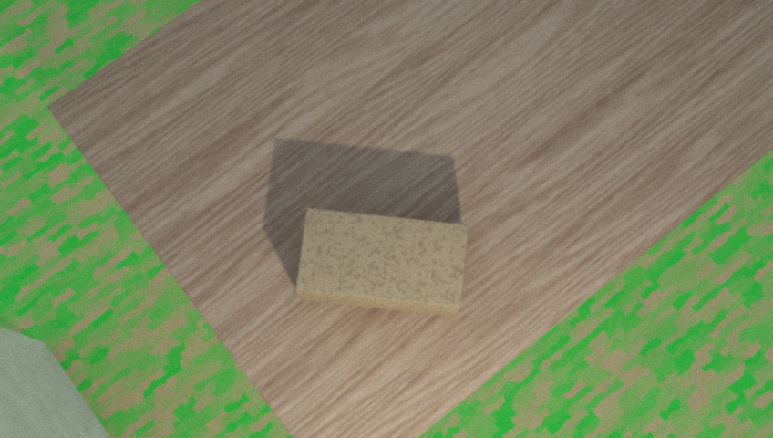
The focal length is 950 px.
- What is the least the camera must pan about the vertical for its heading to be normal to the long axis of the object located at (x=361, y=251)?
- 6 deg.
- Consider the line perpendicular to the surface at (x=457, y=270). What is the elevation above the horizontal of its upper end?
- 90 deg.
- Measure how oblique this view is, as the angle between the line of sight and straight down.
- 15 deg.
